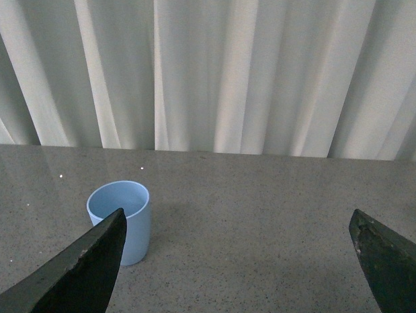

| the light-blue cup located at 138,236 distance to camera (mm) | 352 |
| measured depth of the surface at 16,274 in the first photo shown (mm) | 367 |
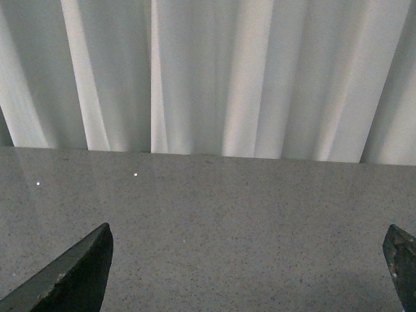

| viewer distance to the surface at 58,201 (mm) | 541 |
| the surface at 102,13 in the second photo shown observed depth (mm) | 551 |
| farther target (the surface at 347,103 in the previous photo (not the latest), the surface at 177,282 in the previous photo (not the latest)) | surface at 347,103 in the previous photo (not the latest) |
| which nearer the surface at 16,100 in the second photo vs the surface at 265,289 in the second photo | surface at 265,289 in the second photo |
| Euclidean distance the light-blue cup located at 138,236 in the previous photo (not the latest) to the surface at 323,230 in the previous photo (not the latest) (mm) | 305 |
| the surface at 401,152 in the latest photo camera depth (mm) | 647 |
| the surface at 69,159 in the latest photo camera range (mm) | 665 |
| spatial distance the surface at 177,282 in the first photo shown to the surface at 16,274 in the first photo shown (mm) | 223 |
